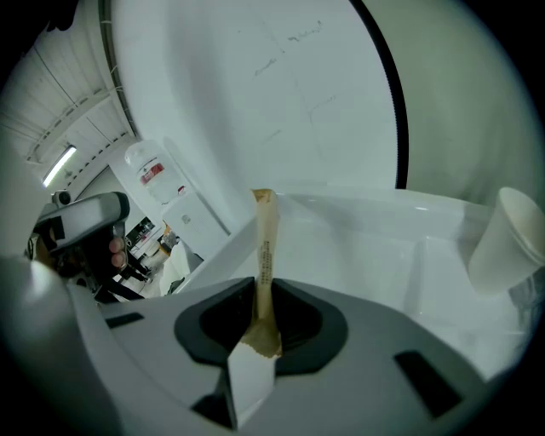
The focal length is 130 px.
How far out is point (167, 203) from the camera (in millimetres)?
799

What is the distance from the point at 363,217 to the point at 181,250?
1.17m

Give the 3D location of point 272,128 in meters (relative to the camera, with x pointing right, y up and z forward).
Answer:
(0.006, 0.136, 0.173)

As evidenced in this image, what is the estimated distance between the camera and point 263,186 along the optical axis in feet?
0.98

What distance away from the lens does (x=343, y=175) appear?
0.499 ft

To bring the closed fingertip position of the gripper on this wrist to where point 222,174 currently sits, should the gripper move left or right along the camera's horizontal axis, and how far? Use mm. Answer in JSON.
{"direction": "left", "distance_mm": 149}

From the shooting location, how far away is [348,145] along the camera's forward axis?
0.12 meters

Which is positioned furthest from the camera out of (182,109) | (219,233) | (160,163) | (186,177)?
(219,233)

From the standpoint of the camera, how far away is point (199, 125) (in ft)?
0.96

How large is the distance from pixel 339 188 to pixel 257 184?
0.20 metres

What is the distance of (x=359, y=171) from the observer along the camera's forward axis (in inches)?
5.23

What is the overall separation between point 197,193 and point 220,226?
312 mm

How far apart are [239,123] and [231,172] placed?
168mm

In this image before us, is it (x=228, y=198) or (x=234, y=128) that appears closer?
(x=234, y=128)

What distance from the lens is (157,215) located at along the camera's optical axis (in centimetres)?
288.8

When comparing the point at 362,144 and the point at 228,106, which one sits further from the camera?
the point at 228,106

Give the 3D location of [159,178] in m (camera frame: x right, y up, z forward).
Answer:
(-0.722, 0.260, 0.683)

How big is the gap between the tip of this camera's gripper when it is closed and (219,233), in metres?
0.99

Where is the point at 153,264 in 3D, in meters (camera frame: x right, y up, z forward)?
(-2.542, -1.033, 2.193)

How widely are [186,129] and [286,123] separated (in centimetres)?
42.2

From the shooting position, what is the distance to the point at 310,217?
0.22m

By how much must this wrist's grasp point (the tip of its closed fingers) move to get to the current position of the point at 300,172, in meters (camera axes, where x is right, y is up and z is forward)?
(0.058, 0.127, 0.093)

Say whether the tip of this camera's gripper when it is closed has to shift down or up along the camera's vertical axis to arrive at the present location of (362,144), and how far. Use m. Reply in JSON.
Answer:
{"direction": "up", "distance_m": 0.133}

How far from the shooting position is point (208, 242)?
95.2 cm

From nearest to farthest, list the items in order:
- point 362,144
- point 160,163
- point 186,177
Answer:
1. point 362,144
2. point 160,163
3. point 186,177

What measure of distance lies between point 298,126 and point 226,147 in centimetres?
20.7
